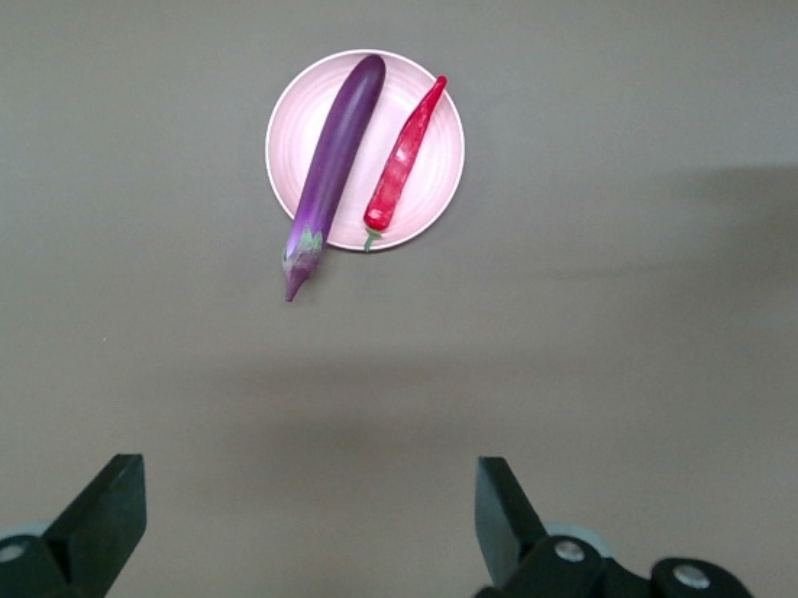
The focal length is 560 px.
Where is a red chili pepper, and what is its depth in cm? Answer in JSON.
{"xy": [380, 210], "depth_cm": 54.5}
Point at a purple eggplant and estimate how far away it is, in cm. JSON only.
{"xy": [358, 97], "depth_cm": 53.0}
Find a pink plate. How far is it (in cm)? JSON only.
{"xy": [300, 113], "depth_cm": 56.5}
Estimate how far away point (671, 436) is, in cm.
57.4
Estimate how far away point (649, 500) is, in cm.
57.6
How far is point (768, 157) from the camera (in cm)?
55.6
